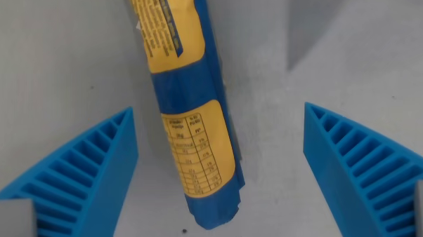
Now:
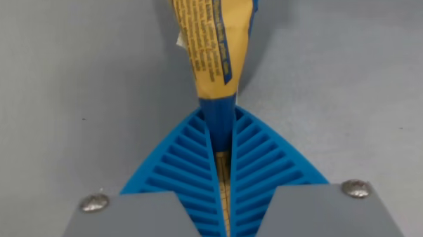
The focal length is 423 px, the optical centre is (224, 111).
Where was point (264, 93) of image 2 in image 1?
[264, 63]
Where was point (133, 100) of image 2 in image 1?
[141, 70]
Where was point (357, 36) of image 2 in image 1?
[352, 8]
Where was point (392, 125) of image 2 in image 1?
[386, 94]
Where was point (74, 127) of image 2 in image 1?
[85, 97]
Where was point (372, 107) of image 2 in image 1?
[366, 76]
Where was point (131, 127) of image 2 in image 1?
[139, 96]
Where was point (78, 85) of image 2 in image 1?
[89, 56]
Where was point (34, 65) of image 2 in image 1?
[47, 37]
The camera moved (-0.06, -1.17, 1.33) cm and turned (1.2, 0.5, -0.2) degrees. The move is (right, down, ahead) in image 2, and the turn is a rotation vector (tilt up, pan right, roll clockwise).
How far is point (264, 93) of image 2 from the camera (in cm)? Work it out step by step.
Match in image 1: (264, 63)
Lens distortion: small
Corrected for the turn = (264, 63) rotated by (-1.2, -0.5, 0.2) degrees = (260, 72)
Parallax in y = 72 − 93 = -21 px
Pixels from centre = 72 − 111 = -39 px
Depth = (focal length × move down − pixels from centre × move ahead) / parallax = (423 × (-1.17) − (-39) × 1.33) / (-21) = (-494.91 − (-51.87)) / (-21) = -443.04 / (-21) = 21.1 cm
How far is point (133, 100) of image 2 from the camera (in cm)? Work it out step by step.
Match in image 1: (141, 70)
Lens distortion: small
Corrected for the turn = (141, 70) rotated by (-1.2, -0.5, 0.2) degrees = (137, 79)
Parallax in y = 79 − 100 = -21 px
Pixels from centre = 79 − 111 = -32 px
Depth = (focal length × move down − pixels from centre × move ahead) / parallax = (423 × (-1.17) − (-32) × 1.33) / (-21) = (-494.91 − (-42.56)) / (-21) = -452.35 / (-21) = 21.5 cm
